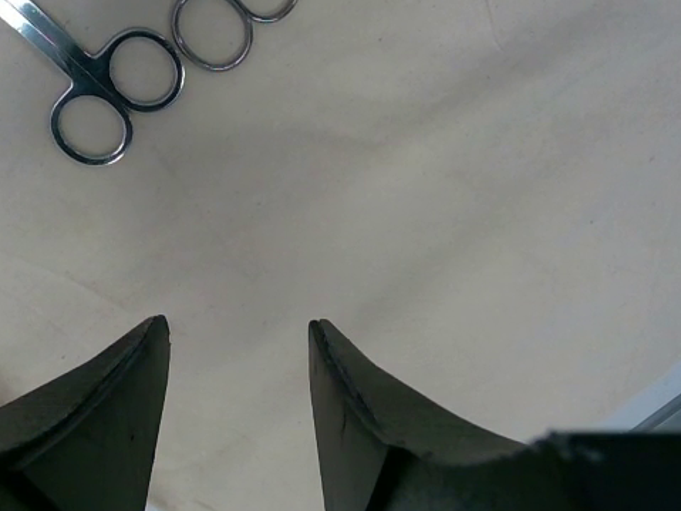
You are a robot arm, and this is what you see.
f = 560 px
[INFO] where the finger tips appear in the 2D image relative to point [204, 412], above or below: above
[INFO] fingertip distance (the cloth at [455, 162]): 5.3in
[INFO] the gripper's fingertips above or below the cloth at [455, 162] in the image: below
